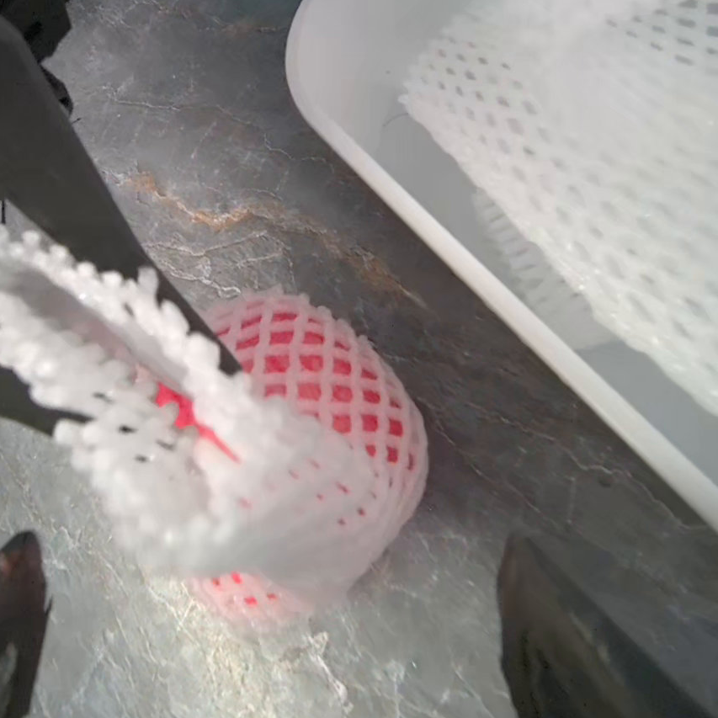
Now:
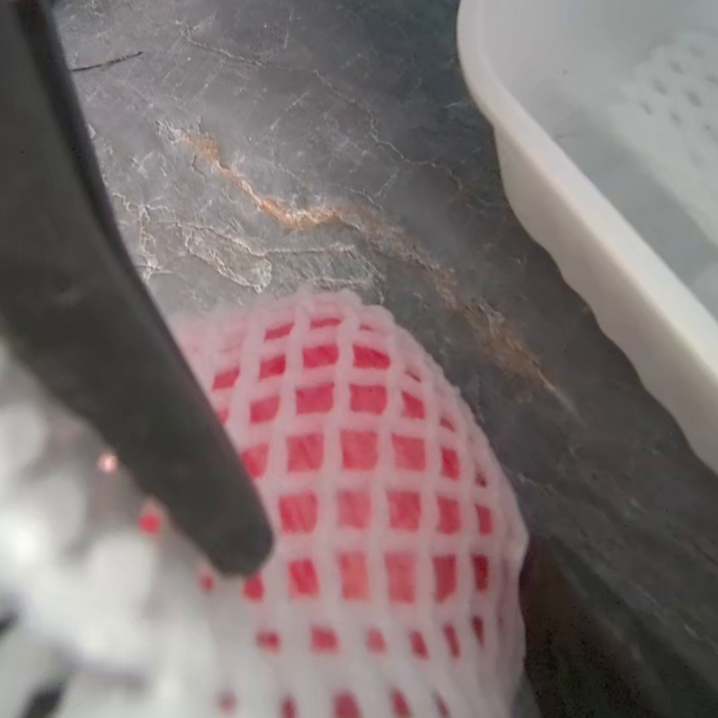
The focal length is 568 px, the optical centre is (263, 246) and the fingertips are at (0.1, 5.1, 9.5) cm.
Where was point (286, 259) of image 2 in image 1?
[219, 253]
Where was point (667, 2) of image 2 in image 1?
[437, 11]
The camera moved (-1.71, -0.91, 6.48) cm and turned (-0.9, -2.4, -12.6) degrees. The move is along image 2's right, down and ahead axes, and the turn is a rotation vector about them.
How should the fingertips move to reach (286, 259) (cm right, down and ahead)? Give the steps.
Match in image 1: (219, 253)
Lens distortion: small
Corrected for the turn = (219, 253) rotated by (0.9, 2.4, 12.6) degrees = (243, 237)
Parallax in x = 243 − 286 = -43 px
Pixels from centre = 243 − 263 = -20 px
Depth = (focal length × move right − pixels from centre × move ahead) ÷ parallax = (568 × (-1.71) − (-20) × 6.48) ÷ (-43) = (-971.28 − (-129.6)) ÷ (-43) = -841.68 ÷ (-43) = 19.6 cm
Right of the camera = (x − centre x) × depth ÷ focal length = (286 − 263) × 19.6 ÷ 568 = 0.8 cm
Down from the camera = (y − centre y) × depth ÷ focal length = (259 − 246) × 19.6 ÷ 568 = 0.4 cm
Offset = (right, down, depth) − fingertips = (0.8, 0.4, 19.6) − (0.1, 5.1, 9.5) = (0.7, -4.7, 10.1) cm
Between the fingers? no
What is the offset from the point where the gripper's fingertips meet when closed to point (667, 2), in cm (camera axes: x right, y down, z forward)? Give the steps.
Match in image 1: (437, 11)
Lens distortion: small
Corrected for the turn = (437, 11) rotated by (0.9, 2.4, 12.6) degrees = (514, 44)
Parallax in x = 514 − 667 = -153 px
Pixels from centre = 514 − 263 = 251 px
Depth = (focal length × move right − pixels from centre × move ahead) ÷ parallax = (568 × (-1.71) − 251 × 6.48) ÷ (-153) = (-971.28 − 1626.48) ÷ (-153) = -2597.76 ÷ (-153) = 17.0 cm
Right of the camera ≈ 12.1 cm
Down from the camera ≈ -6.8 cm
Offset = (right, down, depth) − fingertips = (12.1, -6.8, 17.0) − (0.1, 5.1, 9.5) = (12.0, -11.9, 7.5) cm
Between the fingers? no
